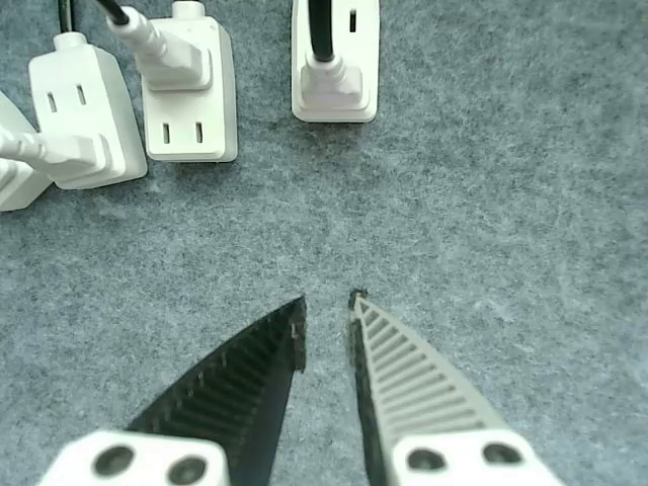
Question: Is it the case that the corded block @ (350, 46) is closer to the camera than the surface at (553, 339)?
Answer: yes

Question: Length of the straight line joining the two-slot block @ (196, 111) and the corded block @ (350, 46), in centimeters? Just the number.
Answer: 5.7

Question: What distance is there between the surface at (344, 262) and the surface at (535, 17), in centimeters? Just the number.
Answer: 11.1

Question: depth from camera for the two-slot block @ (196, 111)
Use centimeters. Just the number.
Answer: 15.9

